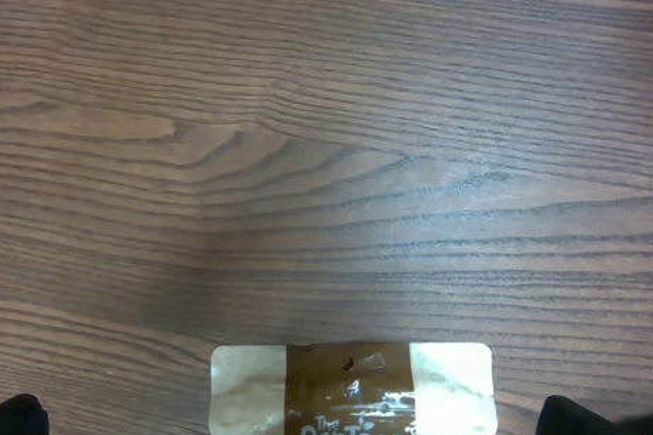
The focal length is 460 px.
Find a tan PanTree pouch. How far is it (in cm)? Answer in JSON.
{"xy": [387, 404], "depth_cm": 24.7}
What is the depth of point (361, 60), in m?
0.253
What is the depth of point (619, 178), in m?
0.242
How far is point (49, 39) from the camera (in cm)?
27.2
